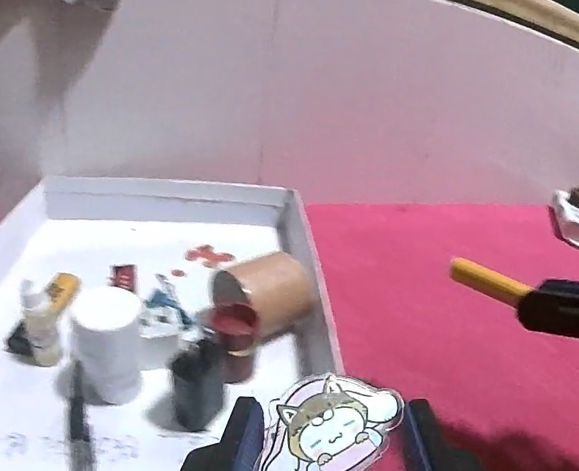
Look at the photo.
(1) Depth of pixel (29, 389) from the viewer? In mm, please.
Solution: 230
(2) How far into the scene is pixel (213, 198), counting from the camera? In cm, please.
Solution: 42.4
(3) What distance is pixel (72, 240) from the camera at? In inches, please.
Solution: 15.0
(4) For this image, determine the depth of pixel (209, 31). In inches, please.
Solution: 15.1
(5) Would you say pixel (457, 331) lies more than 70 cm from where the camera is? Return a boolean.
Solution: False
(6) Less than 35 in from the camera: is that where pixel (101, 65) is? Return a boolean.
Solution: True
